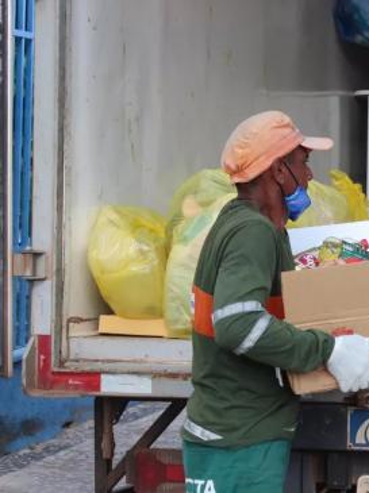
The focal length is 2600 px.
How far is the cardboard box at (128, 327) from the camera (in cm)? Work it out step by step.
Endpoints: (97, 324), (166, 329)
Actual size: about 20.6 cm
Apparent size = sqrt((166 - 97)^2 + (329 - 324)^2) = 69 px
Depth = focal length * actual size / apparent size = 2600 * 20.6 / 69 = 776.2 cm
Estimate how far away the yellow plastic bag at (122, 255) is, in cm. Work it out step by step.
Endpoints: (127, 205), (127, 318)
Actual size: about 34.1 cm
Apparent size = 318 - 205 = 113 px
Depth = focal length * actual size / apparent size = 2600 * 34.1 / 113 = 784.6 cm
